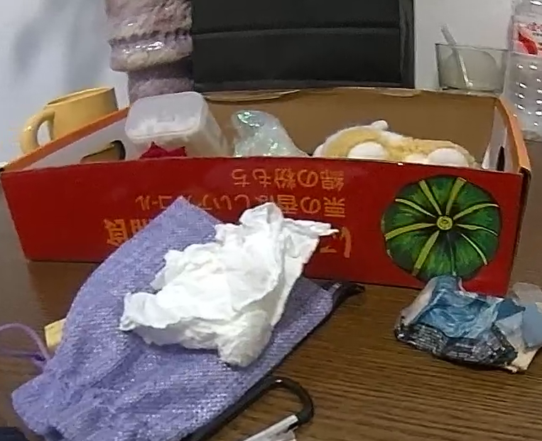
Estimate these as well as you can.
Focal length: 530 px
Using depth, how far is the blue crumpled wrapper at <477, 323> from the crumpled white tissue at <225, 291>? About 11.0 cm
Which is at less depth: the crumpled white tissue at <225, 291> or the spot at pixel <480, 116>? The crumpled white tissue at <225, 291>
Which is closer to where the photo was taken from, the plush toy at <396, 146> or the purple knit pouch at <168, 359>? The purple knit pouch
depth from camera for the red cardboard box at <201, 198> About 29.4 cm
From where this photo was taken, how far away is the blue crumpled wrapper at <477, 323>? About 21.6 cm
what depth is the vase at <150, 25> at About 65.2 cm
